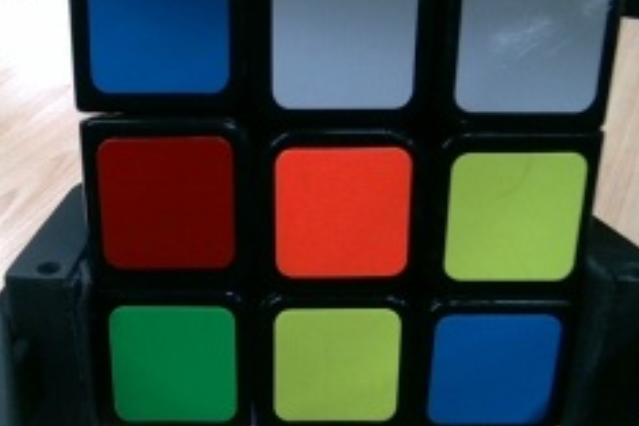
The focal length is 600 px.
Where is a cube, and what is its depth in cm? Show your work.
Position in the image: (326, 211)
Edge pixels: (274, 211), (410, 211)
Span in the image = 410 - 274 = 136 px
Physical span ≈ 1.7 cm
Depth = focal length × physical span / span in the image = 600 × 1.7 / 136 = 7.5 cm
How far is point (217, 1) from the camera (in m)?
0.067
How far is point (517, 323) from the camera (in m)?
0.076
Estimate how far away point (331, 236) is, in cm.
7.4
